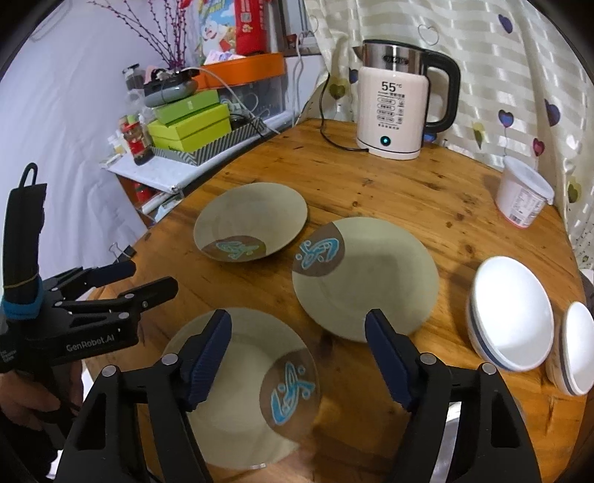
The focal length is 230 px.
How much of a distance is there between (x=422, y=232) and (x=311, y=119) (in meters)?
0.50

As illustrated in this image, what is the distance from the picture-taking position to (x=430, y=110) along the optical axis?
37.4 centimetres

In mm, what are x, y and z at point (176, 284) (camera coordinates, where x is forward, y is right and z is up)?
(166, -97, -26)

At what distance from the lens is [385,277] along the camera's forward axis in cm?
22.1

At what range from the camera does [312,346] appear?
19.2cm

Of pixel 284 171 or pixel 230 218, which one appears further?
pixel 284 171

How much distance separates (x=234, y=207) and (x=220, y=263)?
0.09 m

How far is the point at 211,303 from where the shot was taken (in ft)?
0.76

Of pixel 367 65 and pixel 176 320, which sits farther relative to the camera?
pixel 367 65

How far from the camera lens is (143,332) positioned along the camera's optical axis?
210mm

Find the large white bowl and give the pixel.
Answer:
[511, 316]

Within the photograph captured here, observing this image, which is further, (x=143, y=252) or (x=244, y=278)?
(x=143, y=252)

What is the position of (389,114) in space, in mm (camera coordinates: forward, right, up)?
(332, 169, 248)

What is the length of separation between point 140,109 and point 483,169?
1.09 m

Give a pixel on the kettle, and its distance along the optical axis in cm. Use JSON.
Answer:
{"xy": [394, 115], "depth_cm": 33.1}

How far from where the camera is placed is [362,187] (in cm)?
33.7

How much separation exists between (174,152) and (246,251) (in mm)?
412

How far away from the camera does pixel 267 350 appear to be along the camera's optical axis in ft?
0.61

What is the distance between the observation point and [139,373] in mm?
64
